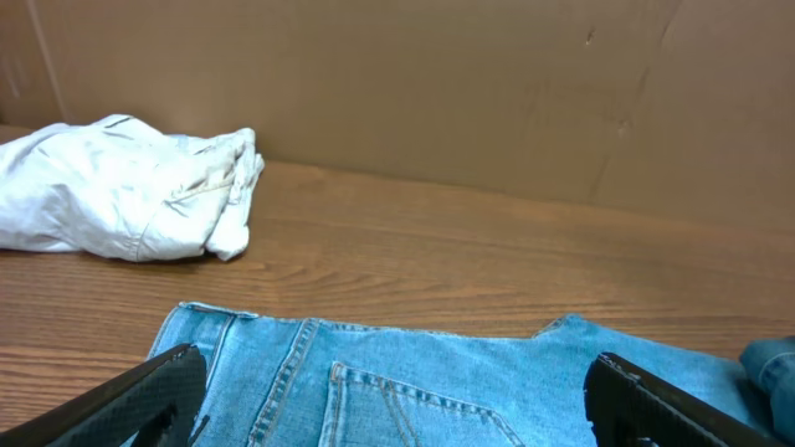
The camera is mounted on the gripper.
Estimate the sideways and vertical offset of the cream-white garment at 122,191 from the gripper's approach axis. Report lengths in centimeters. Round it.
left 25 centimeters, then down 6 centimeters

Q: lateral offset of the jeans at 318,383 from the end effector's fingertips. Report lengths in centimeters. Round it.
left 5 centimeters

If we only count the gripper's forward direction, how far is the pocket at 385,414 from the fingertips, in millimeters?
about 107 millimeters

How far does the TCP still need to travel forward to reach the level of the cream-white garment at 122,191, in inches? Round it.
about 10 inches

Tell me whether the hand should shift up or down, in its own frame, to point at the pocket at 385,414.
down

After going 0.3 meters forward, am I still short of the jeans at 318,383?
no

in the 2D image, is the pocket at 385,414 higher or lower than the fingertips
lower

